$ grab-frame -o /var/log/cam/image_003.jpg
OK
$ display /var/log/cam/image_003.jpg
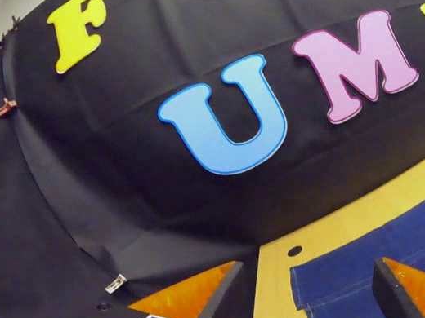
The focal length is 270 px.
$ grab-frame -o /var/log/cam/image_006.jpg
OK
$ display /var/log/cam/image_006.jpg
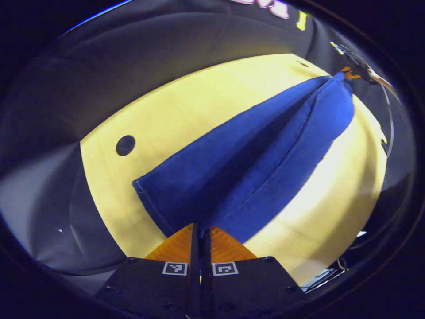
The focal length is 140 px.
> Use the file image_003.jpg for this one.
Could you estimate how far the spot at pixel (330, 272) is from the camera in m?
Roughly 0.532 meters.
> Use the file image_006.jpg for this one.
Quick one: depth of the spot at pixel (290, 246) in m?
Roughly 0.188 meters.
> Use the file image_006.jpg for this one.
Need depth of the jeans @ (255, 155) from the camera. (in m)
Roughly 0.242 meters.
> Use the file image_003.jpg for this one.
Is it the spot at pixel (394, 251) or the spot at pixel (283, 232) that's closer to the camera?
The spot at pixel (394, 251).
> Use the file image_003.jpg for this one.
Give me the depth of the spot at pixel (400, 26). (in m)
Roughly 0.573 meters.
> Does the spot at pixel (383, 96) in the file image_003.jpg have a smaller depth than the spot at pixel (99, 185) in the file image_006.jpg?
Nope.
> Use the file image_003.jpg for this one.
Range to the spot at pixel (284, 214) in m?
Roughly 0.799 meters.
